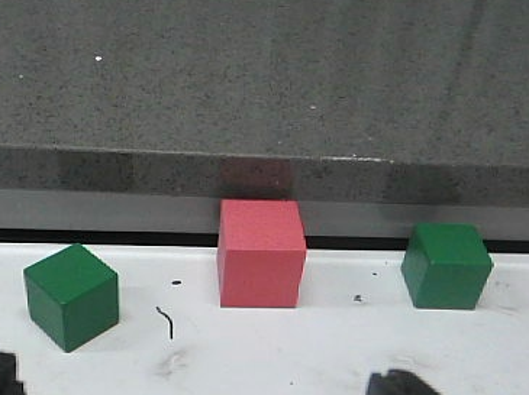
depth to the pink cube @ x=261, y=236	20 in.
